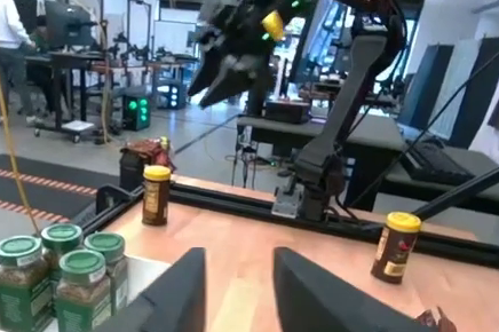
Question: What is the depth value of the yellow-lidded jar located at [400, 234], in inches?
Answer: About 22.1 in.

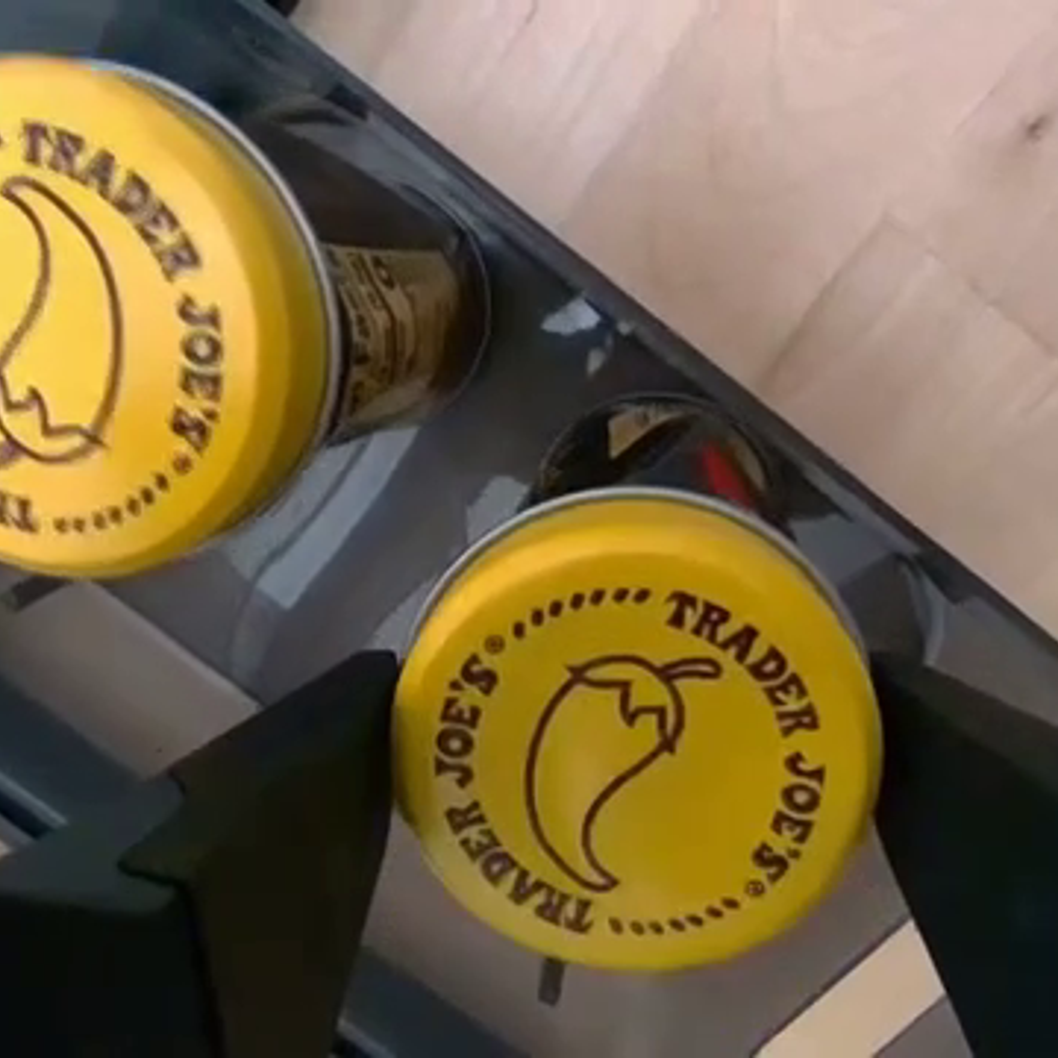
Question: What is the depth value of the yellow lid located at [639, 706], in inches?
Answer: About 3.5 in.

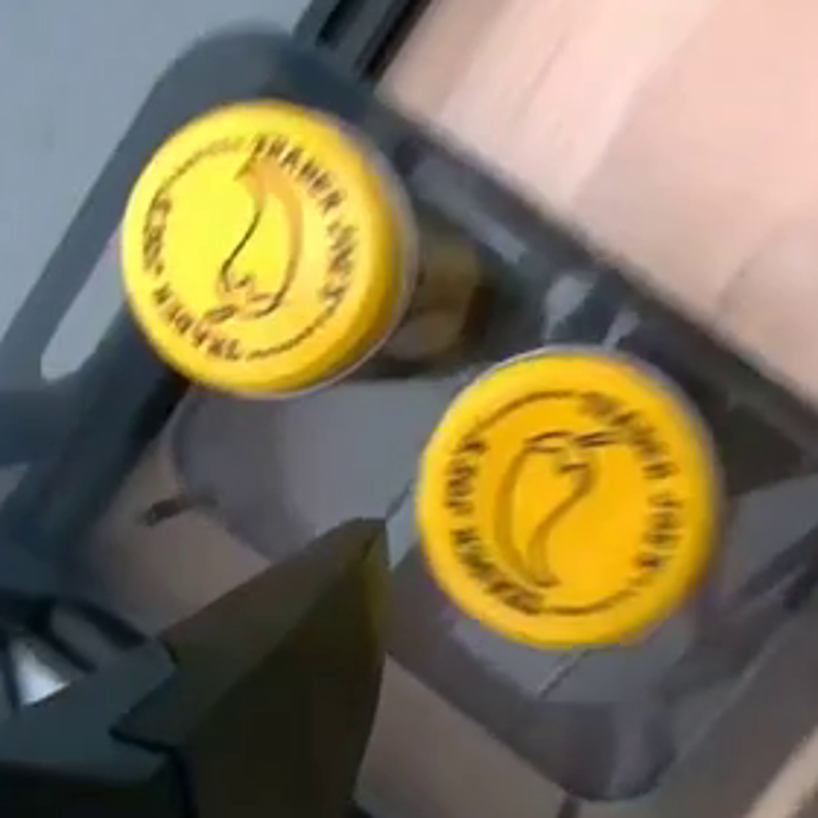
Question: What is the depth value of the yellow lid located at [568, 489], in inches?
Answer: About 6.0 in.

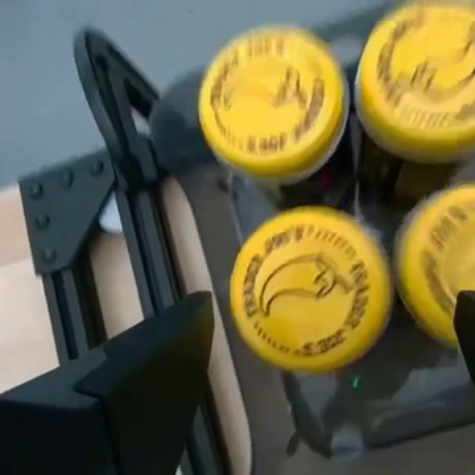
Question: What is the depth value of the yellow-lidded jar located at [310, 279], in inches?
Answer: About 4.8 in.

